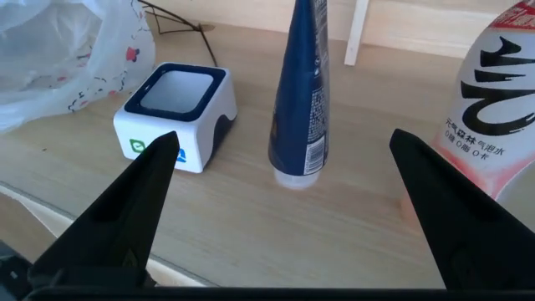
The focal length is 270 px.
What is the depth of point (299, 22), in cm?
14.9
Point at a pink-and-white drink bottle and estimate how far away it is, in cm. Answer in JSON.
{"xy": [493, 125], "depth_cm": 15.2}
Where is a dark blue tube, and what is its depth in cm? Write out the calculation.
Position in the image: (302, 92)
Edges: (276, 93), (329, 95)
Apparent size = √((329 - 276)² + (95 - 93)²) = 53 px
Actual size ≈ 3.8 cm
Distance = focal length × actual size / apparent size = 270 × 3.8 / 53 = 19.4 cm
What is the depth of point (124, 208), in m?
0.079
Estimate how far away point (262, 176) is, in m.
0.294
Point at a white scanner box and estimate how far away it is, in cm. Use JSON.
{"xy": [178, 117], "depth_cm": 26.5}
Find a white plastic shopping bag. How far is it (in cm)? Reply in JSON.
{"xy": [58, 50], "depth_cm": 49.1}
